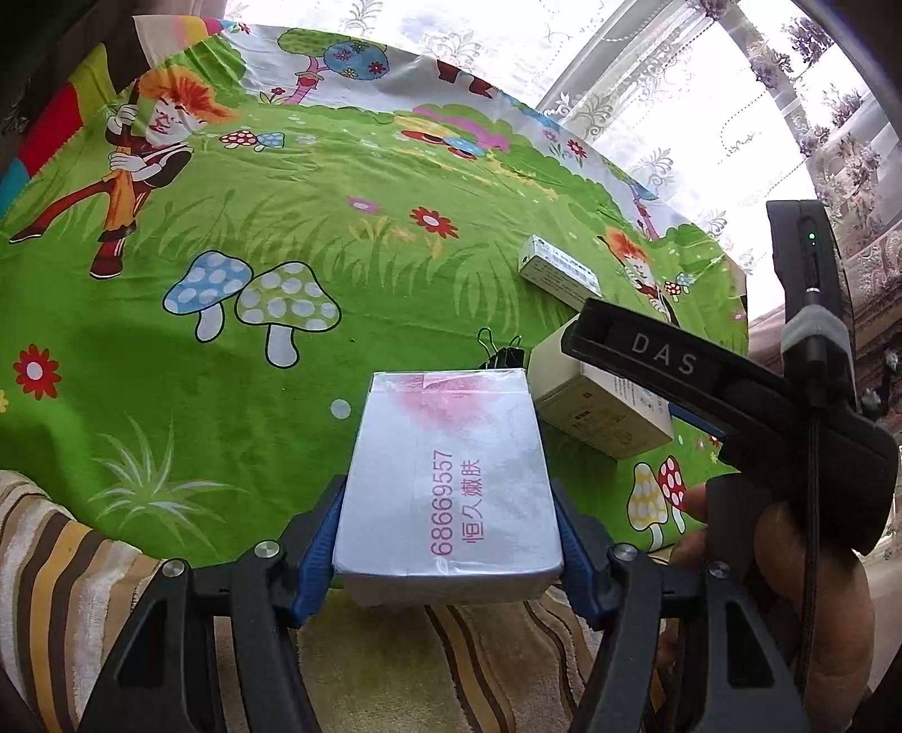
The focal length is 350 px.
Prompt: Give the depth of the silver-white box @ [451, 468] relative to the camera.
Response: 0.105 m.

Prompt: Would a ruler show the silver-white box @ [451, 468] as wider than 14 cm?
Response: No.

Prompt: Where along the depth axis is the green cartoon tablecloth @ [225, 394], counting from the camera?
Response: 0.139 m.

